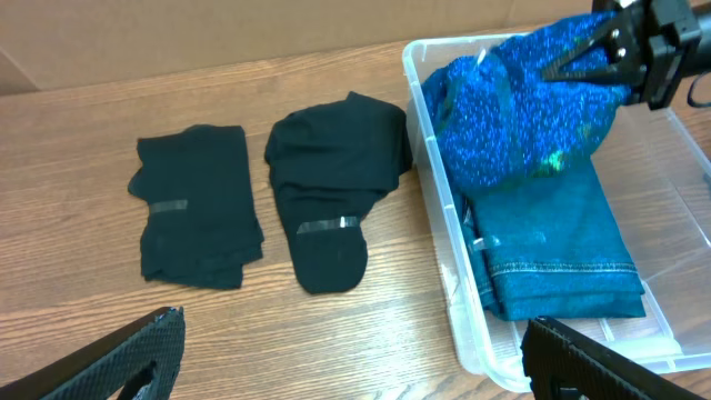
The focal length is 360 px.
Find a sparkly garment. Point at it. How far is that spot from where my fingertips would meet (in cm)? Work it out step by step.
Where the fingertips would meet: at (353, 328), depth ≈ 9.5 cm
Sparkly garment: at (522, 126), depth ≈ 35.4 cm
Ahead = object depth - fingertip depth = 35.4 - 9.5 = 25.9 cm
Right of the fingertips ≈ 16.4 cm
Down from the fingertips ≈ -10.8 cm
Total distance = √(ahead² + right² + down²) = √(25.9² + 16.4² + (-10.8)²) = 32.5 cm
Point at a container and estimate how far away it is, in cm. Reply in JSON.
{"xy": [652, 167], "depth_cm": 40.5}
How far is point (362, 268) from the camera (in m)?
0.43
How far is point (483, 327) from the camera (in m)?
0.28
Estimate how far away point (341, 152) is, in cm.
48.6
